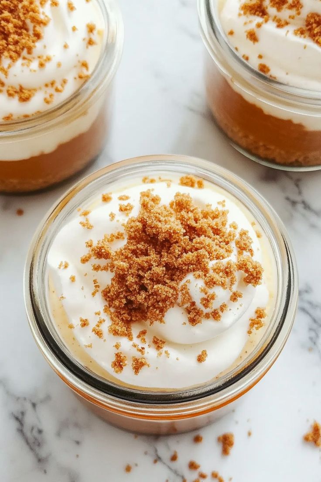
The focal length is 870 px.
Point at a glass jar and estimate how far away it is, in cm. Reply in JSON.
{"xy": [148, 400], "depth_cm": 27.9}
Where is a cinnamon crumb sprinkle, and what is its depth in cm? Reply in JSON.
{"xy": [168, 260], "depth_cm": 27.9}
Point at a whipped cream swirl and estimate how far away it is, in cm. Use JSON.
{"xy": [176, 320], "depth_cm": 27.8}
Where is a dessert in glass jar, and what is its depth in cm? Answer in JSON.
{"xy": [162, 292], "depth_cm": 27.4}
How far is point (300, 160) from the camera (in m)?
0.344
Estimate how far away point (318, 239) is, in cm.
34.8
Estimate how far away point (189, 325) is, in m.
0.277
